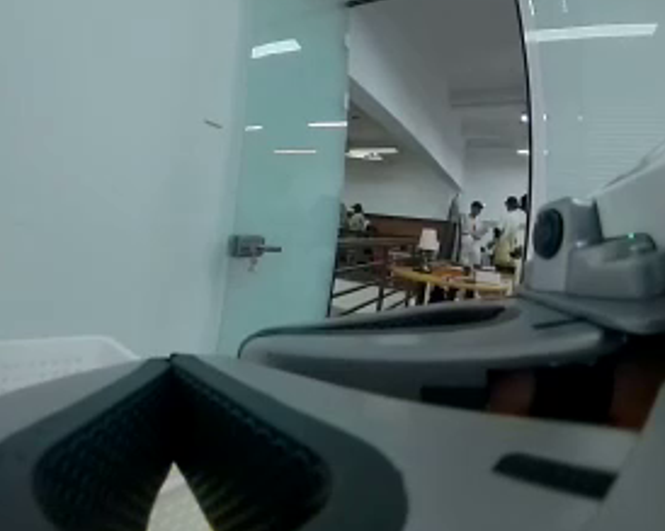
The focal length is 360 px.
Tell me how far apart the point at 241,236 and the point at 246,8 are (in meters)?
0.86

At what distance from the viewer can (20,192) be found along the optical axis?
58.3 centimetres

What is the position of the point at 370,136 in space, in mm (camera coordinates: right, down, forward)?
(520, -1529, 4532)

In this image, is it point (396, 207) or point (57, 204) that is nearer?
point (57, 204)

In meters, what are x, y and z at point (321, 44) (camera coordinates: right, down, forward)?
(0.016, -1.006, 1.566)

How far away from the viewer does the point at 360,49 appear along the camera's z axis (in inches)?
96.67

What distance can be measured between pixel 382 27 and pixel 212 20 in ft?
6.99

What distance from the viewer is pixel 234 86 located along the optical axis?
3.821 ft

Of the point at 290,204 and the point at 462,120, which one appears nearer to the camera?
the point at 290,204

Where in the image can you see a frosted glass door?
(292, 163)

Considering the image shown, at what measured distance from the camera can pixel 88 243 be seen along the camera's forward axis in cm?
78.1

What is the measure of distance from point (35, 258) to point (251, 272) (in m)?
0.78

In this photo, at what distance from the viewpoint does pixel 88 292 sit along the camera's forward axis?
816mm

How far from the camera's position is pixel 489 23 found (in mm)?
2996

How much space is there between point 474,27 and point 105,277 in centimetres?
365.0

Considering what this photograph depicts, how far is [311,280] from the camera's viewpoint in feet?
5.87

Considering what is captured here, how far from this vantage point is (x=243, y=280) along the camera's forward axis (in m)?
1.31

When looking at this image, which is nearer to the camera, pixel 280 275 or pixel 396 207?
pixel 280 275
